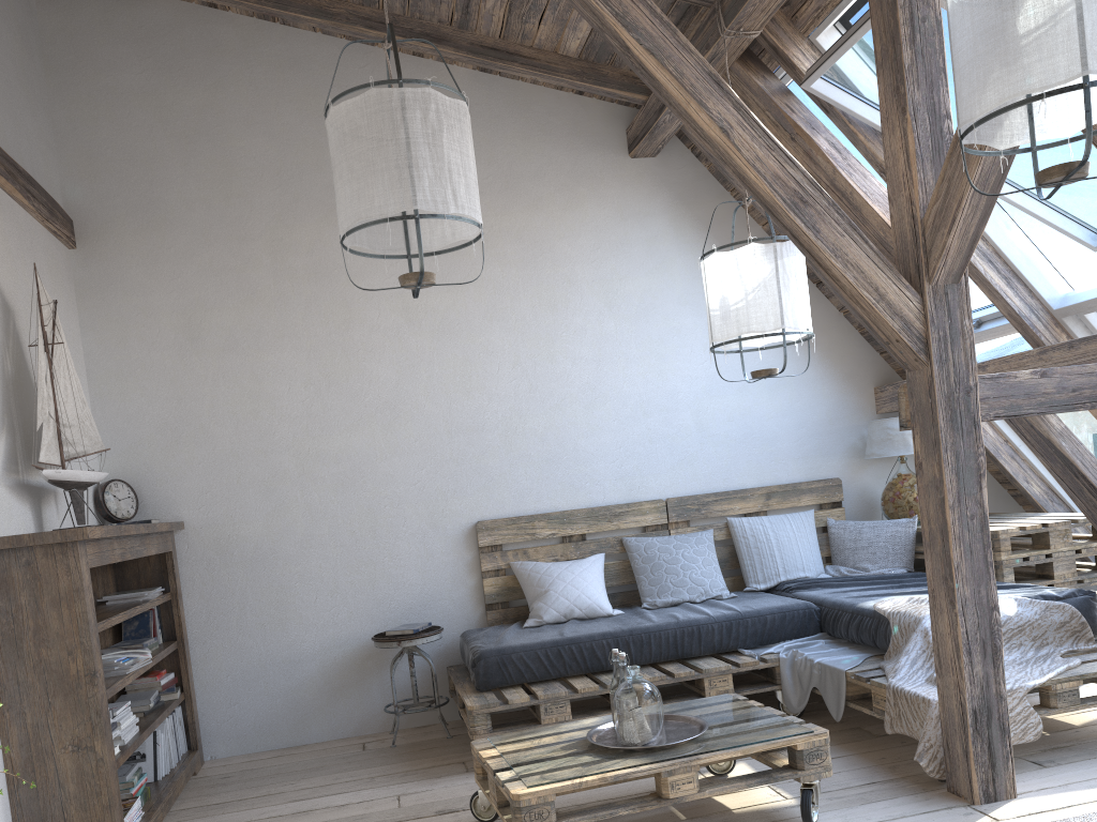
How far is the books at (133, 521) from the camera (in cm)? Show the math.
Edges: (114, 523), (159, 520)
True span ≈ 21.1 cm
Apparent span = sqrt((159 - 114)^2 + (523 - 520)^2) = 45 px
Focal length ≈ 940 px
Distance = focal length * true span / apparent span = 940 * 21.1 / 45 = 440.8 cm
